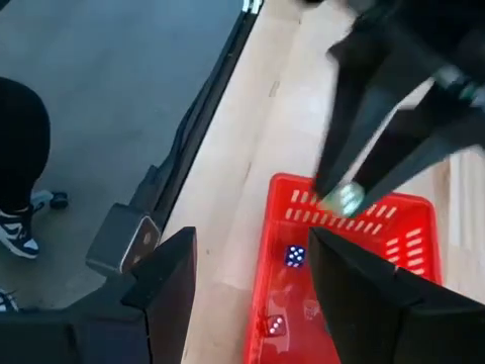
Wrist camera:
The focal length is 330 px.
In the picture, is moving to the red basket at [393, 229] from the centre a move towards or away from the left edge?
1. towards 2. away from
2.
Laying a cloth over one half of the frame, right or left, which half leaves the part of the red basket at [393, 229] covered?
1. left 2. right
2.
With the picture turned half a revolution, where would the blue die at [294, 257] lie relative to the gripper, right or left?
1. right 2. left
2.
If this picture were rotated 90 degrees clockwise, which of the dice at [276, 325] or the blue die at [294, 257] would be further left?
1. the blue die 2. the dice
2.
